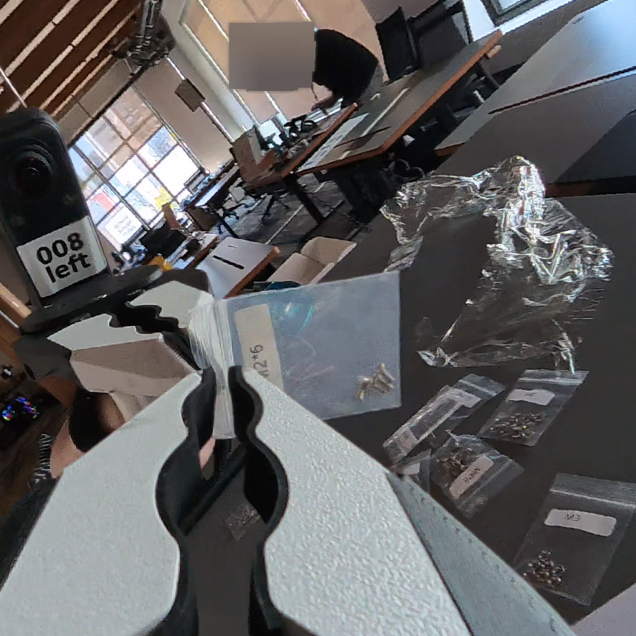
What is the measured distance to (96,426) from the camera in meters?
0.206

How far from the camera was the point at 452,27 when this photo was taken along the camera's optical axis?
3277mm

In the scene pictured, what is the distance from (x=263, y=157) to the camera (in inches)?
197.51

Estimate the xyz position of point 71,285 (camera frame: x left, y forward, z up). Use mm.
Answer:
(131, 275, 15)

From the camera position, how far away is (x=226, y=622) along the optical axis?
0.354m

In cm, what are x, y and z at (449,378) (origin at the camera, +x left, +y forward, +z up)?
(-9.5, 43.2, -5.2)

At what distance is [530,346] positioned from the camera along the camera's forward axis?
1.325 ft

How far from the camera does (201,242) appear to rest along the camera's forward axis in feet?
14.668

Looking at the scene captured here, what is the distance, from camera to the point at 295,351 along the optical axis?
0.154 m

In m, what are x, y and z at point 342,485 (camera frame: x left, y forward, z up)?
(-0.004, 0.091, -0.029)

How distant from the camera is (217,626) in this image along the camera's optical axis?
35.7 cm

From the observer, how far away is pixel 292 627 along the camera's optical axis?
64 millimetres
